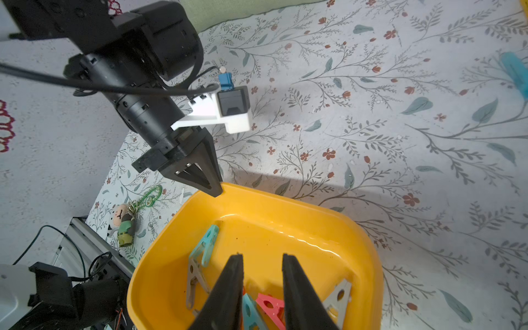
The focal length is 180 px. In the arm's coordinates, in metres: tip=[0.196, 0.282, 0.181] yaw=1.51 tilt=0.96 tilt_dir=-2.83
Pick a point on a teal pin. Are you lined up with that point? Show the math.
Teal pin: at (249, 312)
Spot straight below the gripper: (323, 255)
Error right in the picture ≈ -0.092 m
Error up in the picture ≈ -0.061 m
Picture right, in the arm's axes = (cos(yaw), sin(yaw)) = (cos(1.51), sin(1.51)) = (0.061, 0.998)
Picture up, in the arm's axes = (-sin(yaw), cos(yaw)) = (-0.998, 0.061)
Move = error right × picture right + error up × picture up = -0.092 × (0.061, 0.998) + (-0.061) × (-0.998, 0.061) = (0.055, -0.096) m
New position = tip + move = (0.196, 0.282) + (0.055, -0.096) = (0.251, 0.186) m
Length of the move = √(0.055² + (-0.096)²) = 0.111 m
Lined up (within 0.02 m)? 0.111 ≥ 0.02, so no
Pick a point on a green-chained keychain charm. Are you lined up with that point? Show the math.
Green-chained keychain charm: at (126, 219)
Spot straight below the gripper: (323, 255)
Error right in the picture ≈ -0.391 m
Error up in the picture ≈ 0.055 m
Picture right, in the arm's axes = (cos(yaw), sin(yaw)) = (cos(1.51), sin(1.51)) = (0.061, 0.998)
Picture up, in the arm's axes = (-sin(yaw), cos(yaw)) = (-0.998, 0.061)
Move = error right × picture right + error up × picture up = -0.391 × (0.061, 0.998) + 0.055 × (-0.998, 0.061) = (-0.079, -0.387) m
New position = tip + move = (0.196, 0.282) + (-0.079, -0.387) = (0.117, -0.105) m
Length of the move = √((-0.079)² + (-0.387)²) = 0.395 m
Lined up (within 0.02 m)? 0.395 ≥ 0.02, so no
